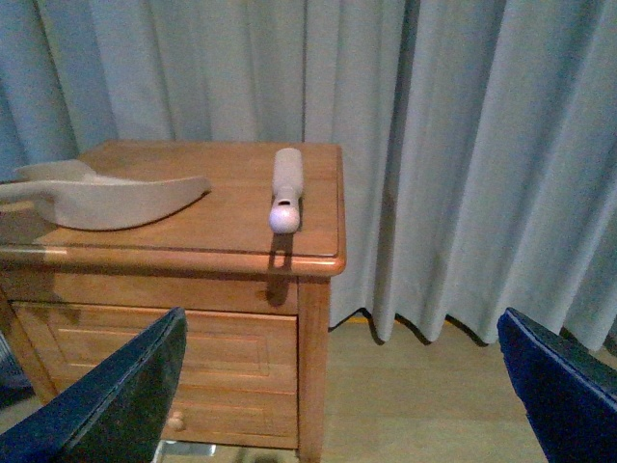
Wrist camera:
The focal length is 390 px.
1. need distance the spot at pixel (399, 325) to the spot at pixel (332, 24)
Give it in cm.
81.8
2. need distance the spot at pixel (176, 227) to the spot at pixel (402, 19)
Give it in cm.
53.2
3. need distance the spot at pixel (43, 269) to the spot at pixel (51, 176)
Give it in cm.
14.1
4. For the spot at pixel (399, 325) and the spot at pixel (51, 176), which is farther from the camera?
spot at pixel (399, 325)
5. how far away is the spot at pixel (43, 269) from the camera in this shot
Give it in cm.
46.5
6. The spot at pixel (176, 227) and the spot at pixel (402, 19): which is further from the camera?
spot at pixel (402, 19)
